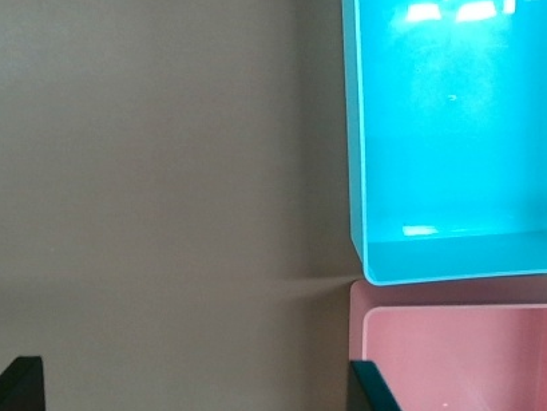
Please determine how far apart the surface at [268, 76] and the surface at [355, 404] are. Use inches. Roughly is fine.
Around 17 in
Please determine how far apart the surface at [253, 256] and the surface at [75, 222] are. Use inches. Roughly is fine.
Around 8 in
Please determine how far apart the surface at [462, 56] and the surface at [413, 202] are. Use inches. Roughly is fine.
Around 6 in
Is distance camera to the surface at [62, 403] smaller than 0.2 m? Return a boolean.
False
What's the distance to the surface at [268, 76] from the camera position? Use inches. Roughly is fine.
Around 21 in
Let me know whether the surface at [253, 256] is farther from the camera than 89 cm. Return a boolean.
False
